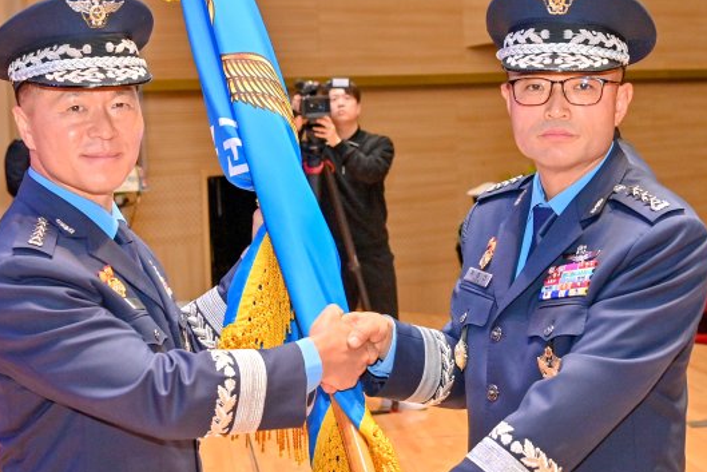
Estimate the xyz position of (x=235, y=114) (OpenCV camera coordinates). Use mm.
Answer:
(-248, -256, 2482)

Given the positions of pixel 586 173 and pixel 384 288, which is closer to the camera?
pixel 586 173

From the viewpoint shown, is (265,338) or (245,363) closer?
(245,363)

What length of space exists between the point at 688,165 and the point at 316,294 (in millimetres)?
9665

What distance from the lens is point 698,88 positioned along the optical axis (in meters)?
11.4

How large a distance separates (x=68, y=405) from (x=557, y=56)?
39.1 inches

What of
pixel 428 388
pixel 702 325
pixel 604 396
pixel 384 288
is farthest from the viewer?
pixel 702 325

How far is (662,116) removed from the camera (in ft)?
36.9

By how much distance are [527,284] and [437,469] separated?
3071 mm

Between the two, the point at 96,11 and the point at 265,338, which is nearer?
the point at 96,11

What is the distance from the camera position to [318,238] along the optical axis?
8.12ft

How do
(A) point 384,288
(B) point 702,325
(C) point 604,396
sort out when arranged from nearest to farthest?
(C) point 604,396 → (A) point 384,288 → (B) point 702,325

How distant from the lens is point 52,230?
6.32 feet

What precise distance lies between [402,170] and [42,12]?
26.8 ft

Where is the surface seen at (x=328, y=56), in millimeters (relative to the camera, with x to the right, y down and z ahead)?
(-209, -1472, 9711)

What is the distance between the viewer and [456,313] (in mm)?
2299

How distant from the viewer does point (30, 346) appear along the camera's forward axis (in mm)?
1783

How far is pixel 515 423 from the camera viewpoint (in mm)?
1940

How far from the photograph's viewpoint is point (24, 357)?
179 centimetres

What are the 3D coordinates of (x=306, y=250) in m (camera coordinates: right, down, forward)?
(-0.10, 0.03, 2.43)

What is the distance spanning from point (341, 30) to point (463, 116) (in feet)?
4.39

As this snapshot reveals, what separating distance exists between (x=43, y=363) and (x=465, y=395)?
2.96 ft

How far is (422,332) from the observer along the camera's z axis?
2.35 m
